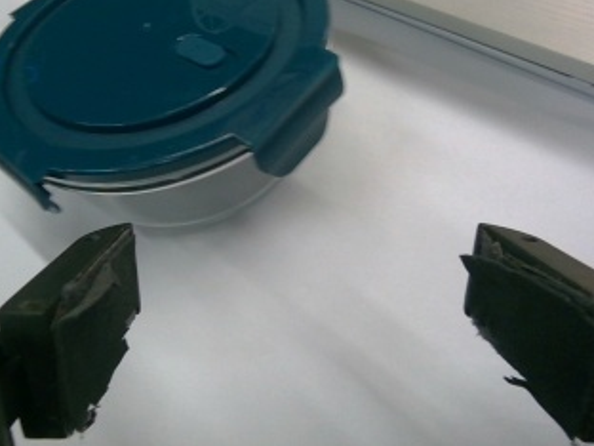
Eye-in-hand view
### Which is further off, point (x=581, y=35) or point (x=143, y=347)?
point (x=581, y=35)

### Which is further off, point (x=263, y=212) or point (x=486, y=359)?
point (x=263, y=212)

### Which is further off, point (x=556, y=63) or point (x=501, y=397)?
point (x=556, y=63)

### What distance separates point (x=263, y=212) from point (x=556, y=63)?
about 16.8 cm

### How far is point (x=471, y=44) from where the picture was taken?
about 24.0 cm

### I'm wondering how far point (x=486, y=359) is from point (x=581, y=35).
about 17.6 cm

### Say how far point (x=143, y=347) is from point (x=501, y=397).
about 13.8 cm

